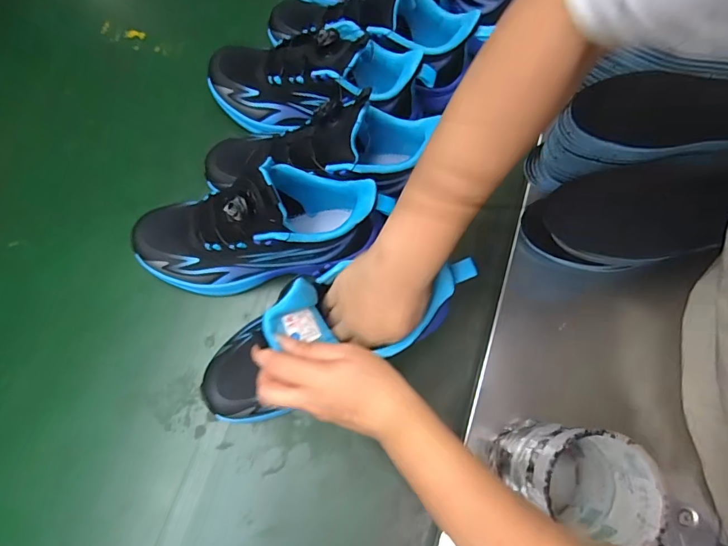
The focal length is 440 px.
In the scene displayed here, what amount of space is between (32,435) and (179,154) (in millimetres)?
327

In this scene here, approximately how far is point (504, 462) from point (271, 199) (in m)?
0.30

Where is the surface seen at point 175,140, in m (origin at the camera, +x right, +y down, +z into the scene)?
(-0.225, -0.159, 0.527)

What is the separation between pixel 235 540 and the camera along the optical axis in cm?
40.4

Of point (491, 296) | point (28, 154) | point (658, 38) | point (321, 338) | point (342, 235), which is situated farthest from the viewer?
point (28, 154)

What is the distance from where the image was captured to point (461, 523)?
0.26 m

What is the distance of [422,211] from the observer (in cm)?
29.7

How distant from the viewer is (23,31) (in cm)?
57.5

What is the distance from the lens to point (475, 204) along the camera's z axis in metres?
0.29

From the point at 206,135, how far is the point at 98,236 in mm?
167

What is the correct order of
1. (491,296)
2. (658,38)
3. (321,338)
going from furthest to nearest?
1. (491,296)
2. (321,338)
3. (658,38)

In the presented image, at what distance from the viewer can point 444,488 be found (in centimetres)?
27.7

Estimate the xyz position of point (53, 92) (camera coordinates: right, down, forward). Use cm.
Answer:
(-38.4, -22.3, 54.6)

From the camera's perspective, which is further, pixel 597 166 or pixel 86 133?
pixel 86 133

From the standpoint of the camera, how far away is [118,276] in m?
0.48

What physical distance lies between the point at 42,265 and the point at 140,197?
126mm

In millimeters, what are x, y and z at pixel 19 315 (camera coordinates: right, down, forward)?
(-364, 45, 466)

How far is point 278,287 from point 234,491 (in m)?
0.20

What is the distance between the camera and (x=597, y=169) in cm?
42.3

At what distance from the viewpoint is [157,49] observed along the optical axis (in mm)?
569

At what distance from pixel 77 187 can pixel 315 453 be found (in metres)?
0.40

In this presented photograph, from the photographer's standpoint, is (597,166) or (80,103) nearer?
(597,166)

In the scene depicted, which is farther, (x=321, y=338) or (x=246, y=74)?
(x=246, y=74)
